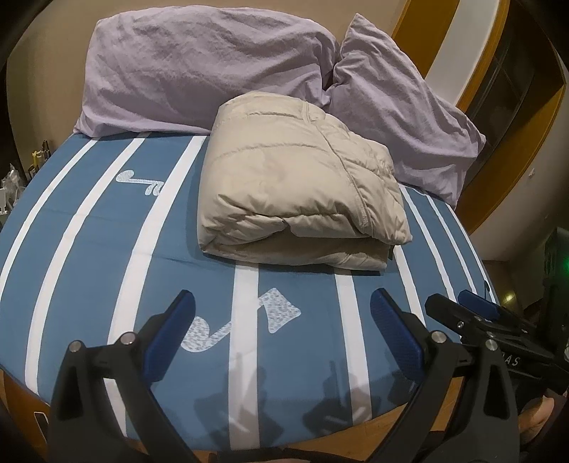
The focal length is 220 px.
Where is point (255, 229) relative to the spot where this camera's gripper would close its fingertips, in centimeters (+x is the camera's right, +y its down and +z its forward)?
(-2.7, -3.7, 8.2)

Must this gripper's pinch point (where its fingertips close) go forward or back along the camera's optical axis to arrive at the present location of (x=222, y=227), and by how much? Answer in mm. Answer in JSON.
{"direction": "forward", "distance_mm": 80}

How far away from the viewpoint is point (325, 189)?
0.215 metres

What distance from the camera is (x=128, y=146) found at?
0.332 m

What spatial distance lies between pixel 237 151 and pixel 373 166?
171mm

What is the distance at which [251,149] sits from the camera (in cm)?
23.3

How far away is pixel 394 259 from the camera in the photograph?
333mm

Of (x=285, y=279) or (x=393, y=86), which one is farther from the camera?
(x=393, y=86)

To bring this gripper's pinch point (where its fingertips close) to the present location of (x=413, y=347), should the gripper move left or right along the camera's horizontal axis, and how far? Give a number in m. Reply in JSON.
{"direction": "right", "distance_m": 0.050}

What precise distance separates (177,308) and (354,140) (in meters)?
0.296

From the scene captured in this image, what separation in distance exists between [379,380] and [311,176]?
0.245 meters

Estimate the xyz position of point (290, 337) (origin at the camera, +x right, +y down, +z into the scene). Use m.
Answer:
(0.008, 0.109, 0.208)

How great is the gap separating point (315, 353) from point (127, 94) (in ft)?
1.809

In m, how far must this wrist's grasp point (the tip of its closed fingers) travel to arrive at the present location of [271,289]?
0.112

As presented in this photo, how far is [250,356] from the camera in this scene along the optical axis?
184 mm

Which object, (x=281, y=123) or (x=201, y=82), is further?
(x=201, y=82)

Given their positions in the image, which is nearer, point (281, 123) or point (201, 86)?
point (281, 123)

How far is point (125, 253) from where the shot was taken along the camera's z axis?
0.203m

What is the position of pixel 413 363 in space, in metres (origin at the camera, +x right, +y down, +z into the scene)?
(0.050, 0.050, 0.062)

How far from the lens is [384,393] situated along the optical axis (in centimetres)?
18.2

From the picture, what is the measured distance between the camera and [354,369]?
19.7 cm

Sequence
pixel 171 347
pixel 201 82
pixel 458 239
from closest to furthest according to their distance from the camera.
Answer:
pixel 171 347
pixel 201 82
pixel 458 239

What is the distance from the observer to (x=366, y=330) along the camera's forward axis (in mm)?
233

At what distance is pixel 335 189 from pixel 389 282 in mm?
178

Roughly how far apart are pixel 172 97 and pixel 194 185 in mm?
213

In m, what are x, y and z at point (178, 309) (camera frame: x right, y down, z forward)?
(-0.049, 0.036, 0.090)

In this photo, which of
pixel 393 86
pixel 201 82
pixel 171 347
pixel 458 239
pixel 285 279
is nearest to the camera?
pixel 171 347
